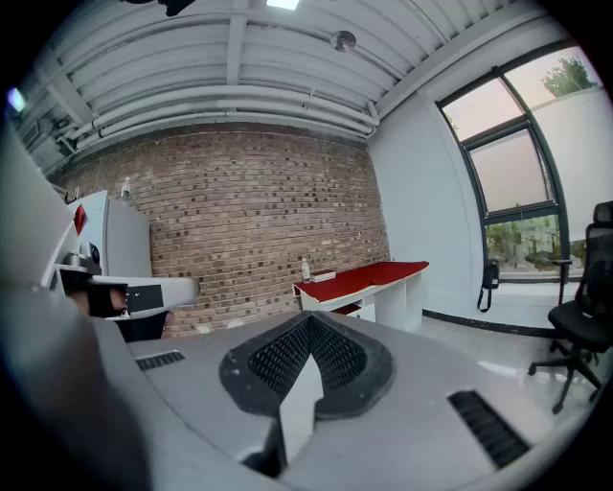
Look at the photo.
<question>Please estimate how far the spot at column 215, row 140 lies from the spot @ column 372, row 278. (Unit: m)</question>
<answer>1.99</answer>
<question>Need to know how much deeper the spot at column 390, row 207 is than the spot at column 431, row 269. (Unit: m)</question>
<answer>0.46</answer>
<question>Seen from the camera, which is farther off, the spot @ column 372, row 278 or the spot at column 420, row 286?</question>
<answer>spot at column 420, row 286</answer>
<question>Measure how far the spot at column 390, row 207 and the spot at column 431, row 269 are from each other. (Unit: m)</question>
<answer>0.95</answer>
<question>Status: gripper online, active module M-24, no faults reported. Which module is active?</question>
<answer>Module M-24</answer>
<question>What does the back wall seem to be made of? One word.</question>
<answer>Brick</answer>
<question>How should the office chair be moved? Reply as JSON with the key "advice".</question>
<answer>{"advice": "Push it gently by the backrest so that it rolls on its casters."}</answer>
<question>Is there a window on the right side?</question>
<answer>Yes, there is a dark-framed window on the right.</answer>
